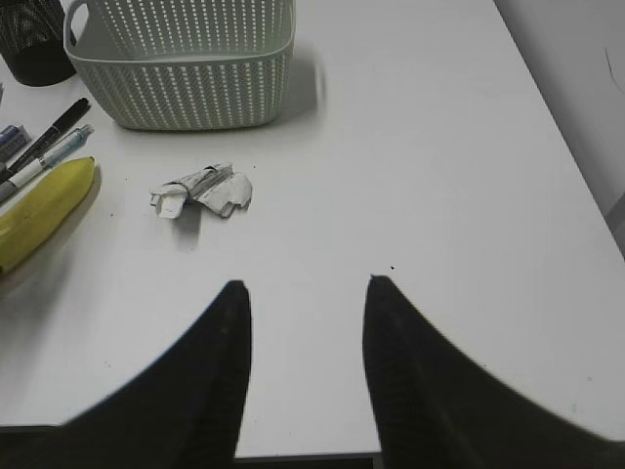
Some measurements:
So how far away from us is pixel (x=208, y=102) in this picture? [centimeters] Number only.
45.2

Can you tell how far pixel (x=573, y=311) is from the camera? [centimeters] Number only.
36.8

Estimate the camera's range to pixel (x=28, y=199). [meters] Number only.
0.401

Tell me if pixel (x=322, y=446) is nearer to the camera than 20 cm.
No.

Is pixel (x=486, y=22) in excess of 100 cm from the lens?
No.

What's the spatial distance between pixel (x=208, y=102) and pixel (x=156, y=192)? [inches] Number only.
4.3

